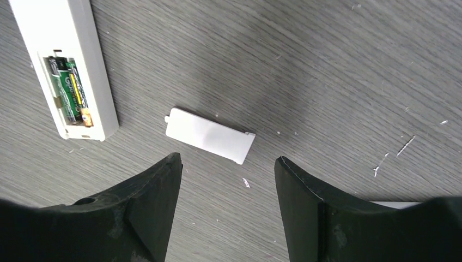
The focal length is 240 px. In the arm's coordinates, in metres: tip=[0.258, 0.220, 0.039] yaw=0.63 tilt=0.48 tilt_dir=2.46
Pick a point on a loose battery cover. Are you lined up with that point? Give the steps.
Loose battery cover: pixel (210, 135)
Spot straight below the gripper: (232, 141)
Gap right in the image: about -0.016 m
Gap up in the image: about 0.005 m
Image right, in the arm's axes = (cos(yaw), sin(yaw)) = (cos(0.63), sin(0.63)) = (0.808, 0.589)
Image up, in the arm's axes = (-sin(yaw), cos(yaw)) = (-0.589, 0.808)
Move = gap right * image right + gap up * image up = -0.016 * (0.808, 0.589) + 0.005 * (-0.589, 0.808) = (-0.016, -0.005) m
Target = tip + move = (0.258, 0.220) + (-0.016, -0.005) = (0.242, 0.215) m
Length of the move = sqrt((-0.016)^2 + (-0.005)^2) = 0.017 m
Lined up (within 0.02 m)? 0.017 < 0.02, so yes
